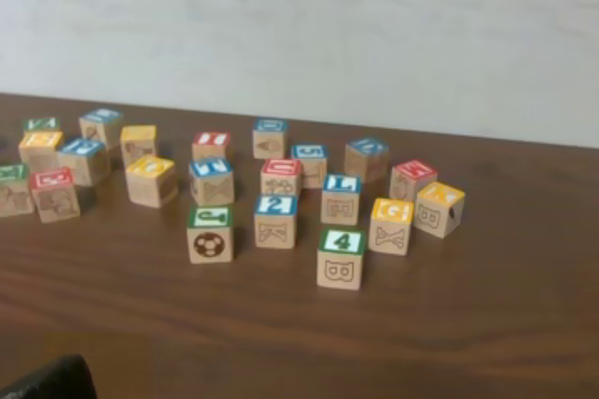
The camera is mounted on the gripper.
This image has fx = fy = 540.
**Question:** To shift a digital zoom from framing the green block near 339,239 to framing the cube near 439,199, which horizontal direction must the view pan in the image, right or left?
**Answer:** right

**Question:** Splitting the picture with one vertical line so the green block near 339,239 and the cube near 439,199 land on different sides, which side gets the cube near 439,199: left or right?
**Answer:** right

